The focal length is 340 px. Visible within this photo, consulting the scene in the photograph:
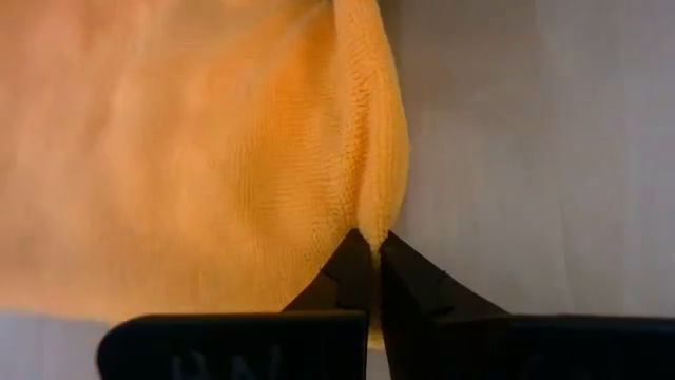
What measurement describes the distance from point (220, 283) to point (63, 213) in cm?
8.1

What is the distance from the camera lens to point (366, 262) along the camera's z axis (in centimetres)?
8.2

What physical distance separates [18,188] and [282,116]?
126 mm

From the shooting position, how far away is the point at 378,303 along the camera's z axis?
0.091m

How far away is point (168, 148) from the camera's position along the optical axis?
0.446ft

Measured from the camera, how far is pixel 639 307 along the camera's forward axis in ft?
0.305

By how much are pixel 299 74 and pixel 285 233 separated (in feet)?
0.194

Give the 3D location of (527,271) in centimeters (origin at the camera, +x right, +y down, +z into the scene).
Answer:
(5.6, 2.3, 10.1)

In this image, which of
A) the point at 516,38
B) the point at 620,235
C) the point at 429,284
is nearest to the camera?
the point at 429,284

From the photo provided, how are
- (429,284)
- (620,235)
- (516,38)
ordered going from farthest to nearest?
(516,38)
(620,235)
(429,284)

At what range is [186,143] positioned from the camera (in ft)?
0.440

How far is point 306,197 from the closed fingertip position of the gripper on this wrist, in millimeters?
29

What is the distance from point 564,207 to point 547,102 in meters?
0.035

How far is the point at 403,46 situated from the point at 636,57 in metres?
0.076

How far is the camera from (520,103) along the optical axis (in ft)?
0.374

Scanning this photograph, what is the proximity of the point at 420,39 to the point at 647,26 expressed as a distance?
0.073 m

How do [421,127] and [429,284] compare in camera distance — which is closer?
[429,284]

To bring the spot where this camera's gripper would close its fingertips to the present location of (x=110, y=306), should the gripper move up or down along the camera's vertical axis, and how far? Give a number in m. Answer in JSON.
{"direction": "down", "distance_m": 0.024}

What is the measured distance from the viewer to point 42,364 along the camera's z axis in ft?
0.430

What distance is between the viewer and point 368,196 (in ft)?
0.352

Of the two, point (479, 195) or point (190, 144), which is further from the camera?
point (190, 144)

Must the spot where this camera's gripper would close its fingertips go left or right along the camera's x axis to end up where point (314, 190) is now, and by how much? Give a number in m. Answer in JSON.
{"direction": "left", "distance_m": 0.019}

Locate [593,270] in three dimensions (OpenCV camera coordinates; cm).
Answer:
(7.3, 2.2, 9.8)

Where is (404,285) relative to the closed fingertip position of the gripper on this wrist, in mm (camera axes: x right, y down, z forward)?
(3, 0, -39)

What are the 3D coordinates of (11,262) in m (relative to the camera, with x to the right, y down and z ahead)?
(-0.139, 0.029, 0.143)

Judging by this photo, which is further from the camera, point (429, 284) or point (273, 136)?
point (273, 136)

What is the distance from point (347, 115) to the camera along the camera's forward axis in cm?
11.6
